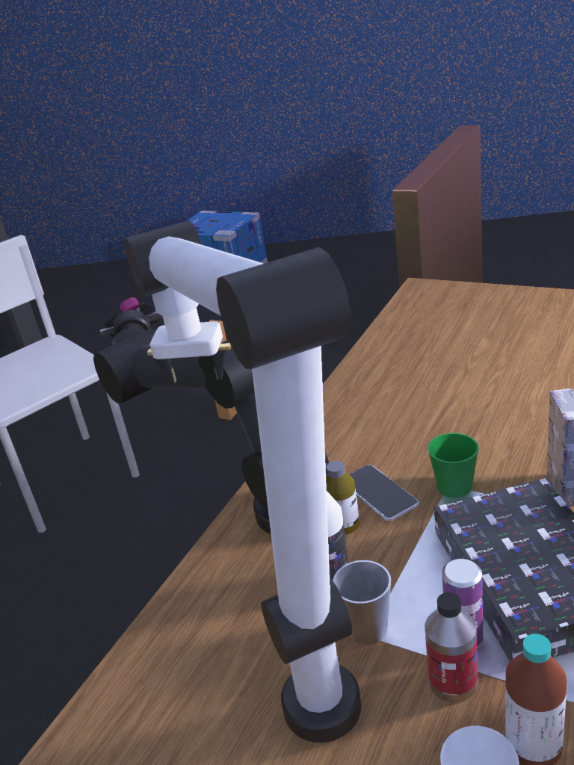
**What's the depth of the bottle at (343, 494) in this frame, in feet? Digits only.**
4.3

**Could you work out the distance between the surface at (448, 552) and the surface at (225, 352), in feet? Digits only.**
1.6

**Depth estimate for the cup at (365, 588), please. Give it in feet. Digits only.**
3.9

**What distance separates the surface at (501, 739) from the camera, in feet? Digits only.**
3.2

**Judging from the image, how far is the surface at (53, 555) from the cup at (365, 588), in feet? Digits only.**
5.5

